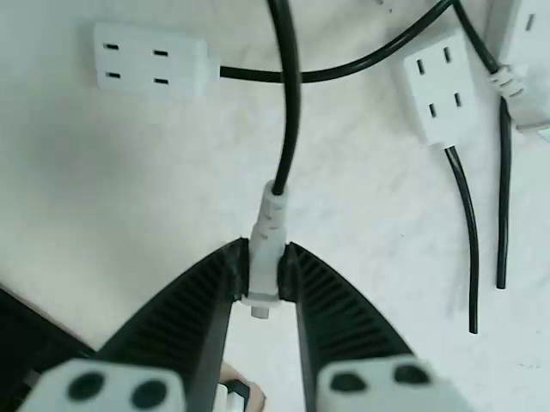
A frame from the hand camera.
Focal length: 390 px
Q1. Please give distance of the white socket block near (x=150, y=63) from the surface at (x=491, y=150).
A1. Approximately 0.184 metres.

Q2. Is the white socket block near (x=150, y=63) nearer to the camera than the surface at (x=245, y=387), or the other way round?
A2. The white socket block near (x=150, y=63).

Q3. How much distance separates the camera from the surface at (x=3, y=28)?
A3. Approximately 0.181 metres.

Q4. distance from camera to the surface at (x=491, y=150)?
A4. Approximately 0.212 metres.

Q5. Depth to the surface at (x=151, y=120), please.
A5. Approximately 0.200 metres.

